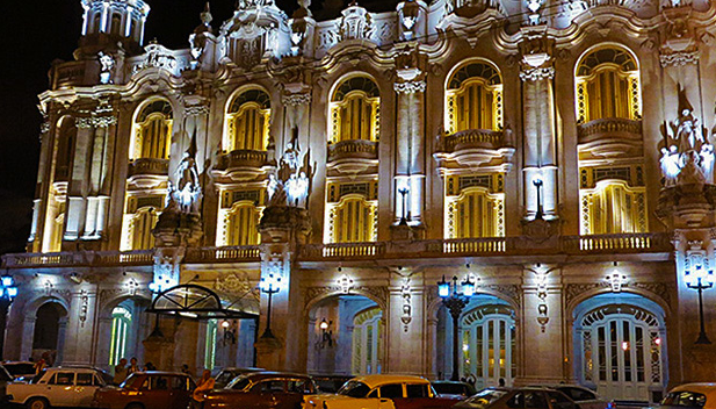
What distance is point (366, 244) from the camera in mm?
30727

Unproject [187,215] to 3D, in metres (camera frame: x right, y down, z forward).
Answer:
(-7.66, 0.49, 34.11)

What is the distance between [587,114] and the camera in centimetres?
3026

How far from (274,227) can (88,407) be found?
34.9ft

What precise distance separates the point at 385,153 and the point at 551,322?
398 inches

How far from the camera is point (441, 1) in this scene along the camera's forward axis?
1306 inches

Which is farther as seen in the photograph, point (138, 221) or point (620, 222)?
point (138, 221)

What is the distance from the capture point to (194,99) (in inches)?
1438

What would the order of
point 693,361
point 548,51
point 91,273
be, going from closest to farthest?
point 693,361 → point 548,51 → point 91,273

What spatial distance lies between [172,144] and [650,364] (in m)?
23.7

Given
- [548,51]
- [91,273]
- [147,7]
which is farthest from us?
[147,7]

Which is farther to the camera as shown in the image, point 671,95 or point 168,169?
point 168,169

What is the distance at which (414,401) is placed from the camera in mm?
18246

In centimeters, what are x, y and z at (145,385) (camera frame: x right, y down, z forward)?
(-593, 505, 2141)

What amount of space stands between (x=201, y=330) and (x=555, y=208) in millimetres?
16929

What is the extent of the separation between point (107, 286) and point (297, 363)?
1068cm

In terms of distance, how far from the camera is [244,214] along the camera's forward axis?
35114mm

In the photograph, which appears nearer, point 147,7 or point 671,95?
point 671,95

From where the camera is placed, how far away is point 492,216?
30.6m

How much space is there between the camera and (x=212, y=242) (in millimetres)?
35029

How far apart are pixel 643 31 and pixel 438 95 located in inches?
346

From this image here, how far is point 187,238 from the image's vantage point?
1338 inches

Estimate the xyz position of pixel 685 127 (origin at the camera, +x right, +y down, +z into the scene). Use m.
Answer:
(12.07, -2.84, 26.99)
